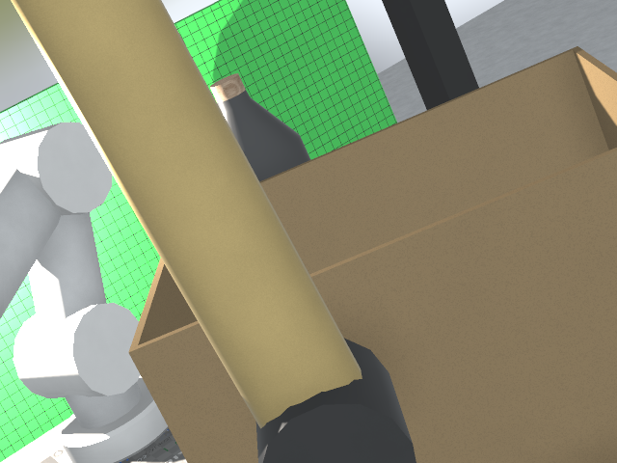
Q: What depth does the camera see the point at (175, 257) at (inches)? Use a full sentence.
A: The distance from the camera to the point at (175, 257) is 25.2 inches.
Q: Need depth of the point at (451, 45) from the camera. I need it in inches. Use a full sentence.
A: From where the picture was taken, the point at (451, 45) is about 127.1 inches away.
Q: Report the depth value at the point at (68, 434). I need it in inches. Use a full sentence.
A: From the lens, the point at (68, 434) is about 46.9 inches away.
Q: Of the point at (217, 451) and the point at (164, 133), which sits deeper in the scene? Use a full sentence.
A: Between the point at (217, 451) and the point at (164, 133), the object deeper in the scene is the point at (217, 451).
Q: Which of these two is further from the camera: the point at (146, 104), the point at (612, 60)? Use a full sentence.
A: Of the point at (146, 104) and the point at (612, 60), the camera is farther from the point at (612, 60).
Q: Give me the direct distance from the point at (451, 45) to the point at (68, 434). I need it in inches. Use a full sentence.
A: Between the point at (451, 45) and the point at (68, 434), the distance is 89.3 inches.
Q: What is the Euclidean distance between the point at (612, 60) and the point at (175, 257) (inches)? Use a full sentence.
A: The point at (175, 257) lies at a distance from the point at (612, 60) of about 159.7 inches.
